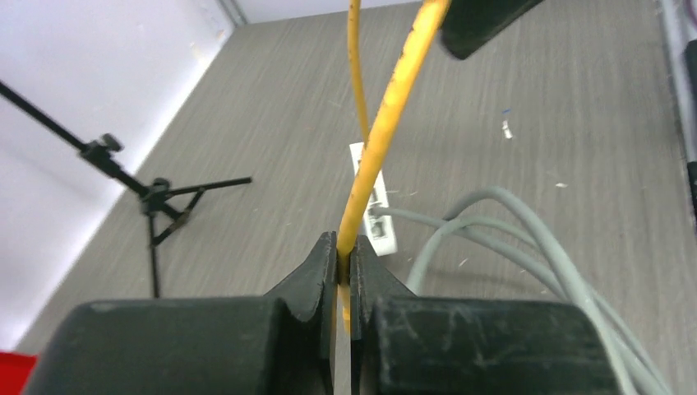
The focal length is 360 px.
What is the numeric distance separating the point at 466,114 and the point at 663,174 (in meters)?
0.198

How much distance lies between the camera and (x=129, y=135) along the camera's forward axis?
1.938ft

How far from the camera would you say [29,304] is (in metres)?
0.484

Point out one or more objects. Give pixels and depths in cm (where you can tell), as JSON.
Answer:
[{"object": "white switch box", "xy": [382, 220]}, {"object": "desk", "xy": [247, 108], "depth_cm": 58.0}, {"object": "yellow cable", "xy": [386, 123]}]

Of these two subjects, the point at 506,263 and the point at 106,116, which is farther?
the point at 106,116

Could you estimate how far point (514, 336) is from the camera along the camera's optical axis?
32 millimetres

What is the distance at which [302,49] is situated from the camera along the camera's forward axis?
24.51 inches

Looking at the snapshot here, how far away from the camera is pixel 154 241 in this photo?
428mm

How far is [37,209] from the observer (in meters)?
0.485

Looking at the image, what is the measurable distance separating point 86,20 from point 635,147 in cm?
72.5

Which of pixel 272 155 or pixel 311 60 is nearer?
pixel 272 155

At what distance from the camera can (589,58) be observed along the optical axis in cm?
41.7

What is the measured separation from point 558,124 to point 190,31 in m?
0.659

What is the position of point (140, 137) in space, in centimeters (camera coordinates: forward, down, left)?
(60.8, -10.8, 35.8)

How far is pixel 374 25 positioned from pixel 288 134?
254mm

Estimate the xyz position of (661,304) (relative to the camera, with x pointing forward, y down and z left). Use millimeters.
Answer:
(270, 81, -241)

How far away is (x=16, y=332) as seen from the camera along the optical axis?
471mm

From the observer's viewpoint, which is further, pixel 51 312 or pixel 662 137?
pixel 51 312
